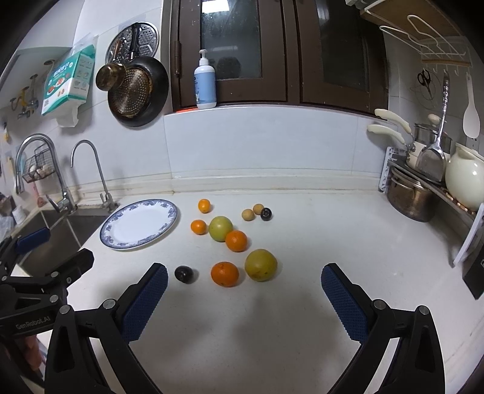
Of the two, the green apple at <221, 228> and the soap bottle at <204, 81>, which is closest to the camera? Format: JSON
{"estimate": "green apple"}
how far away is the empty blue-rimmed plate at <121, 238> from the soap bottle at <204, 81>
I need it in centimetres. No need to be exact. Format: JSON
{"estimate_cm": 46}
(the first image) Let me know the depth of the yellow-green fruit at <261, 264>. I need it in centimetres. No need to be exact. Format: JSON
{"estimate_cm": 26}
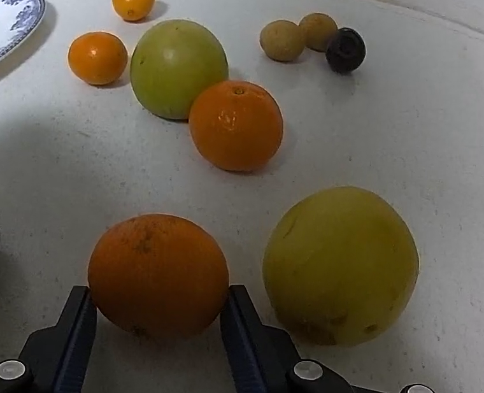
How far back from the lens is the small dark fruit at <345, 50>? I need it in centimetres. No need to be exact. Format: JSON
{"estimate_cm": 22}
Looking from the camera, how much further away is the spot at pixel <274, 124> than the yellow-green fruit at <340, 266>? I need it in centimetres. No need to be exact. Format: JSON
{"estimate_cm": 6}
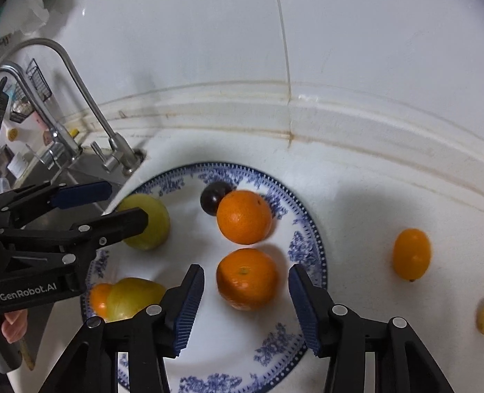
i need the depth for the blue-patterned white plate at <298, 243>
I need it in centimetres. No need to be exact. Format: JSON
{"estimate_cm": 14}
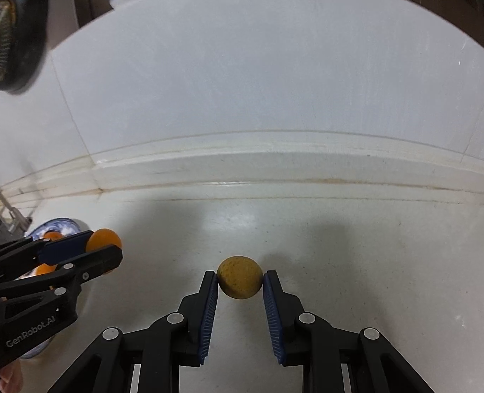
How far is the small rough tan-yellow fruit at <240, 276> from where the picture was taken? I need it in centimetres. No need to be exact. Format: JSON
{"estimate_cm": 11}
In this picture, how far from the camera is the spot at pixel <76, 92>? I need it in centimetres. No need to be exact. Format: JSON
{"estimate_cm": 20}
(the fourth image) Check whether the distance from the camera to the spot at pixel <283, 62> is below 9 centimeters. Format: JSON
{"estimate": false}
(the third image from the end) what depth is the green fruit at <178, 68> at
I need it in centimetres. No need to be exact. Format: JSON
{"estimate_cm": 17}
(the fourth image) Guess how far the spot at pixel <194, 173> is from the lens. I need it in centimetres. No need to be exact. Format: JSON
{"estimate_cm": 27}
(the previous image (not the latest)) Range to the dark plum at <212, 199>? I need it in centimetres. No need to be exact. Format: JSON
{"estimate_cm": 17}
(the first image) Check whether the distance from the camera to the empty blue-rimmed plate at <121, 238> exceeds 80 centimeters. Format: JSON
{"estimate": false}
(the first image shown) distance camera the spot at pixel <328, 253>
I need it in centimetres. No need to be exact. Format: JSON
{"estimate_cm": 32}
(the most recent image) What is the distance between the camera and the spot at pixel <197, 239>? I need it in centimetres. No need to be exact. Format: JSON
{"estimate_cm": 21}
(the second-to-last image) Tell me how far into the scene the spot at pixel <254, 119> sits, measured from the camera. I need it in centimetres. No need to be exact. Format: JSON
{"estimate_cm": 24}
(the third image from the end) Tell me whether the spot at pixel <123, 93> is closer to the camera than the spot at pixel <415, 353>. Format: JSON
{"estimate": false}
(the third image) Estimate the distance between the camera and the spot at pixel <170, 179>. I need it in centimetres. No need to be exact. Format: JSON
{"estimate_cm": 21}
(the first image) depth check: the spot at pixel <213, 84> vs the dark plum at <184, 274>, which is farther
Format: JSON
{"estimate": "spot at pixel <213, 84>"}
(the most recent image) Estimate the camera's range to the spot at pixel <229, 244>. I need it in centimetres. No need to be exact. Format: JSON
{"estimate_cm": 21}
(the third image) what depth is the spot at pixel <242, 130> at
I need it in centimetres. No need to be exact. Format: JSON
{"estimate_cm": 26}
